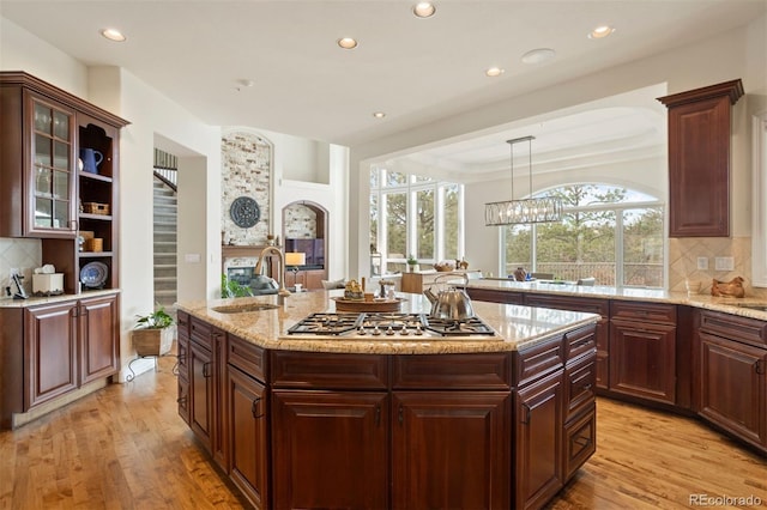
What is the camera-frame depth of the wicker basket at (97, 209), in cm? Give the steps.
Opposite edges: (81, 206), (110, 209)
Actual span across the view ≈ 26.0 cm
Apparent span = √((110 - 81)² + (209 - 206)²) = 29 px
Focal length ≈ 400 px
Distance from the camera = focal length · actual span / apparent span = 400 · 26.0 / 29 = 358.6 cm
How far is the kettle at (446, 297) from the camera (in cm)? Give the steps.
Opposite edges: (441, 274), (455, 321)
Actual span across the view ≈ 24.9 cm
Apparent span = √((455 - 441)² + (321 - 274)²) = 49 px
Distance from the camera = focal length · actual span / apparent span = 400 · 24.9 / 49 = 203.3 cm
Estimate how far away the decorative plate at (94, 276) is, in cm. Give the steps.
Opposite edges: (79, 274), (108, 274)
Actual span across the view ≈ 26.5 cm
Apparent span = 108 - 79 = 29 px
Distance from the camera = focal length · actual span / apparent span = 400 · 26.5 / 29 = 365.5 cm
